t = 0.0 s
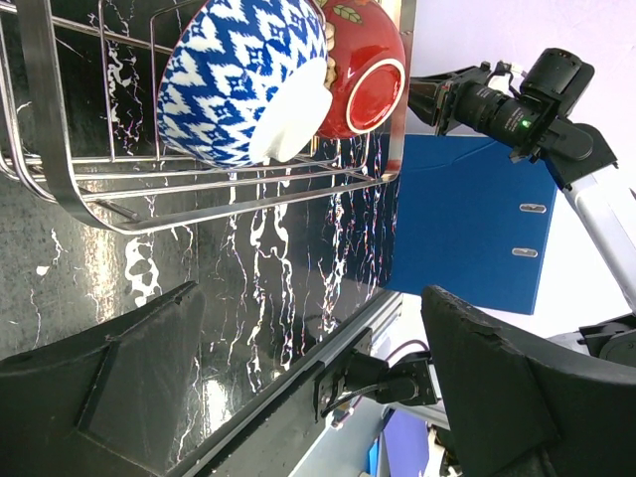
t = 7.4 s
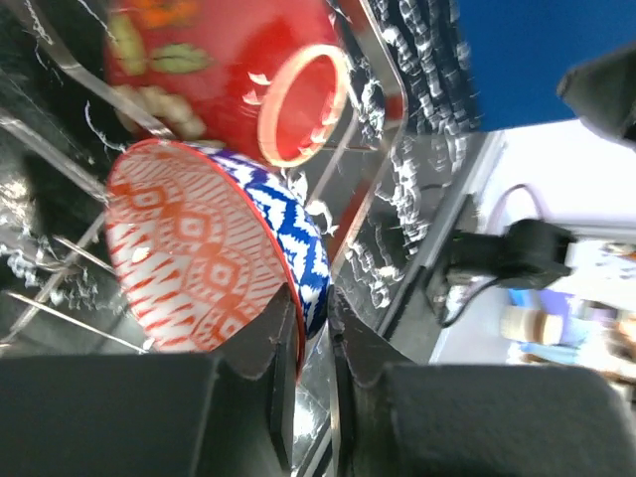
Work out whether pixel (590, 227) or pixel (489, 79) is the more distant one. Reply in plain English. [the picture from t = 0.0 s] The farther one is pixel (489, 79).
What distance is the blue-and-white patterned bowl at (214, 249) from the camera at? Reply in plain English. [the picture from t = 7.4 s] I'd say 176 millimetres.
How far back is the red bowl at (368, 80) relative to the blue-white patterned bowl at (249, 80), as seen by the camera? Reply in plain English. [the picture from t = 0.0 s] I'd say 94 millimetres.
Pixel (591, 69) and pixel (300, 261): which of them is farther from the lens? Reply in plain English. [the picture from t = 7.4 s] Pixel (591, 69) is deeper.
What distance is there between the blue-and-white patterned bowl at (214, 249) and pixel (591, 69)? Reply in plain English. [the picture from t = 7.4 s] It's about 230 millimetres.
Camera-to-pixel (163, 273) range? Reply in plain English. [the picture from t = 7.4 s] Roughly 184 millimetres.
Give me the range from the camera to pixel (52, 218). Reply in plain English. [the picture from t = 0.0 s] About 209 millimetres.
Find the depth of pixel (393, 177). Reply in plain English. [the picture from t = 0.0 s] Close to 356 millimetres.
